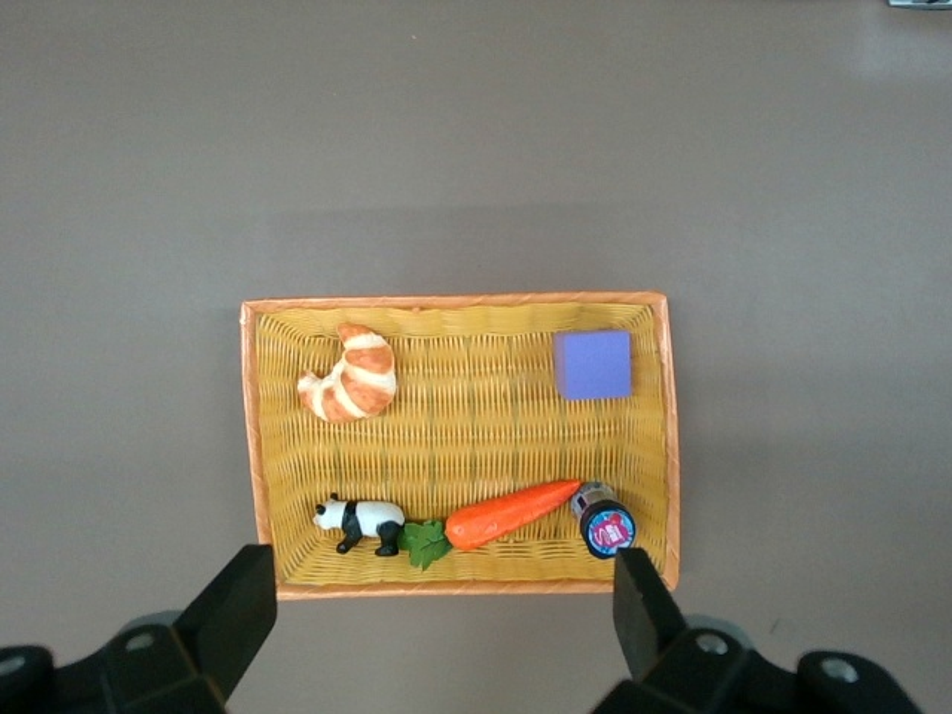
Depth-wise, along the approach, the basket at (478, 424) lies in front of the fingers by 16.8 inches.
The TCP must translate sideways to align with the basket, by 0.3 inches right.
